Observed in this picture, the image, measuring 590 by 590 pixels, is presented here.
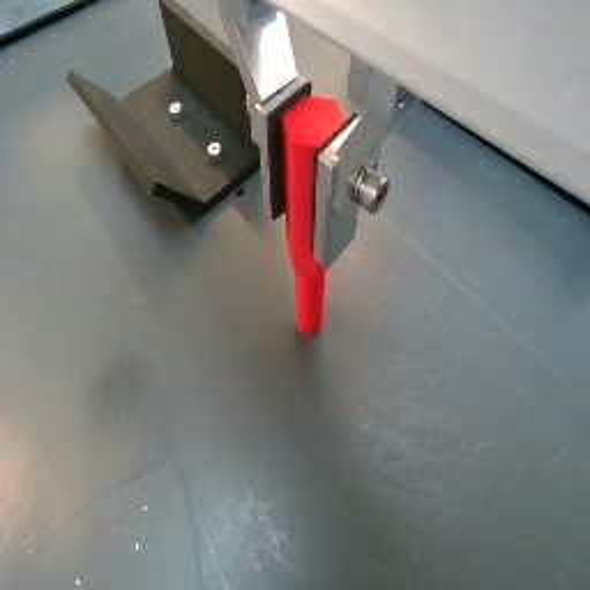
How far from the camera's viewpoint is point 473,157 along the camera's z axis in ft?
0.841

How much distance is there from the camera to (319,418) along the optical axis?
0.181 metres

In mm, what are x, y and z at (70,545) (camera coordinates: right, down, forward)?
(-98, 84, 160)

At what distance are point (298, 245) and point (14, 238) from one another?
0.206m

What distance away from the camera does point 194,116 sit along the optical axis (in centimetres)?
27.6

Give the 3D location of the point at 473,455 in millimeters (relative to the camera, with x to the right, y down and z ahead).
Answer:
(89, 58, 171)

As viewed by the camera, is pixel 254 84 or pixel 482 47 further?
pixel 254 84

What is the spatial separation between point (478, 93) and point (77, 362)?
209 millimetres

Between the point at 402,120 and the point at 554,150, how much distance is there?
0.771 ft

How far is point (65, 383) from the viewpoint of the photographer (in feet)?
0.633

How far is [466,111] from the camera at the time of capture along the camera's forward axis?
0.069 metres

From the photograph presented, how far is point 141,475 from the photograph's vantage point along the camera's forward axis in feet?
0.564

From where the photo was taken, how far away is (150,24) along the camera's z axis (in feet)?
1.146

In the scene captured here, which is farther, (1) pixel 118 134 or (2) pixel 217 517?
(1) pixel 118 134

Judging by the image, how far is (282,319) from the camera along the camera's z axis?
0.206 m

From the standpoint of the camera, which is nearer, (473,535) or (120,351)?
(473,535)

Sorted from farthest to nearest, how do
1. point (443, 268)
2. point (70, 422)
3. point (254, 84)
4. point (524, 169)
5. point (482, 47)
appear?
point (524, 169) > point (443, 268) > point (70, 422) > point (254, 84) > point (482, 47)

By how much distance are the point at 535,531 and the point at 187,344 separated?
0.180 metres

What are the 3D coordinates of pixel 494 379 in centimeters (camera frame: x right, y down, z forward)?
(10.8, 3.3, 18.7)

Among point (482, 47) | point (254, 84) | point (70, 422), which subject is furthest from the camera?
point (70, 422)

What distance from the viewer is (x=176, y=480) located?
17.1 cm

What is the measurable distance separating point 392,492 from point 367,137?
0.399 feet

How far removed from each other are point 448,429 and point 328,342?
6.8cm
